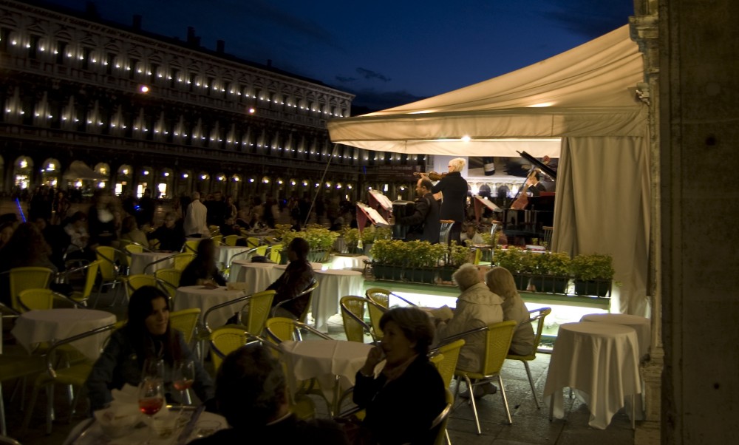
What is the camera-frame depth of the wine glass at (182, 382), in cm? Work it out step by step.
Edges: (188, 360), (183, 404)
Physical size across the view ≈ 18.1 cm
Apparent size = √((188 − 183)² + (404 − 360)²) = 44 px
Focal length ≈ 660 px
Depth = focal length × physical size ÷ apparent size = 660 × 18.1 ÷ 44 = 271.5 cm
